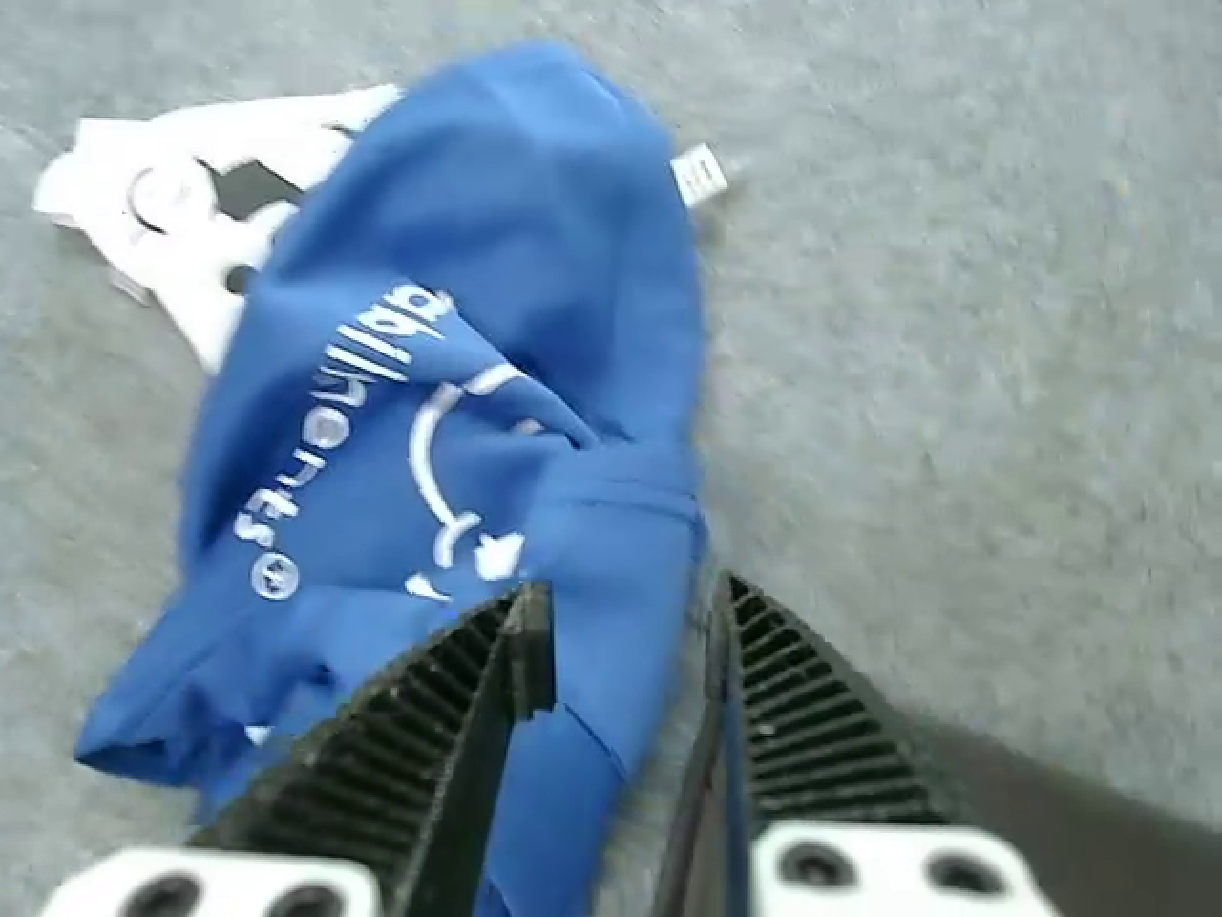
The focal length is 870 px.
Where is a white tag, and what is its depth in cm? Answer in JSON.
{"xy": [697, 170], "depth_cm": 29.7}
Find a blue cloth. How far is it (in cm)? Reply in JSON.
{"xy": [447, 411], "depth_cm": 25.8}
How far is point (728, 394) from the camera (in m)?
0.28
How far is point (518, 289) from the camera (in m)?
0.26
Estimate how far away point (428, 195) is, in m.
0.26
